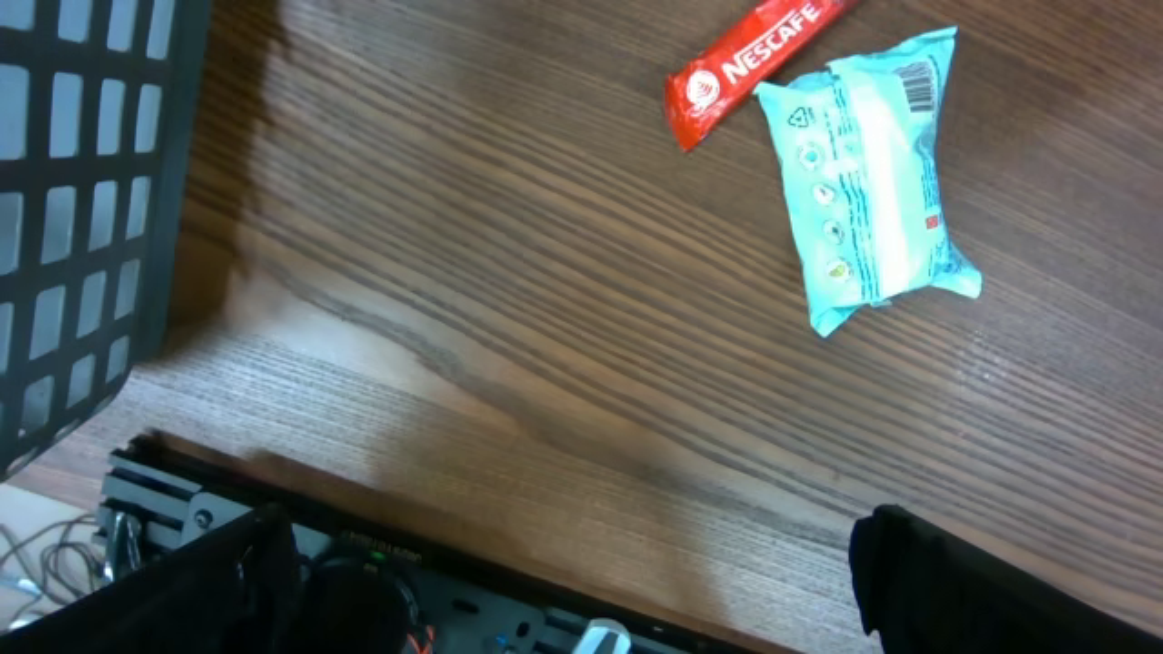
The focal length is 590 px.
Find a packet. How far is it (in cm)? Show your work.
Location: (854, 111)
Opposite edges: (854, 56), (910, 289)
Size in pixels = sqrt((910 - 854)**2 + (289 - 56)**2) = 240 px
Actual size ~ 10.5 cm
Depth = focal length * actual size / size in pixels = 590 * 10.5 / 240 = 25.8 cm
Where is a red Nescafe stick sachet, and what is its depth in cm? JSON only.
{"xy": [716, 80], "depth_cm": 26.8}
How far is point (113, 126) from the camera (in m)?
0.21
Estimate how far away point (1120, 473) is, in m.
0.33
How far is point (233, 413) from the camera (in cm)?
32.6
